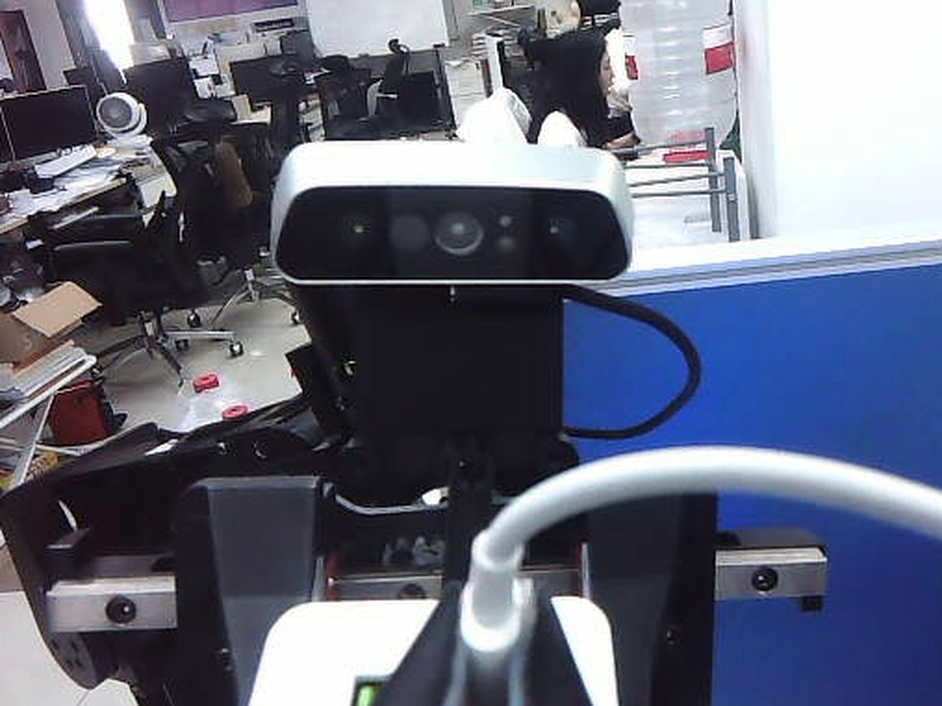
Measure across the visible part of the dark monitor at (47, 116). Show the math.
Actual size ≈ 24.5 cm
Edges: (42, 94), (55, 150)
Size in the image = sqrt((55 - 42)^2 + (150 - 94)^2) = 57 px
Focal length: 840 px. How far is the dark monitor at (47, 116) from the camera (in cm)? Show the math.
Depth = focal length * actual size / size in the image = 840 * 24.5 / 57 = 361.1 cm
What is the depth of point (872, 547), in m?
0.675
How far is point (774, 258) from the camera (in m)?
0.582
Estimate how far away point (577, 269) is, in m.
0.165
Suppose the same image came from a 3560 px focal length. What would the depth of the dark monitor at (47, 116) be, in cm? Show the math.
Depth = focal length * actual size / size in the image = 3560 * 24.5 / 57 = 1530.2 cm
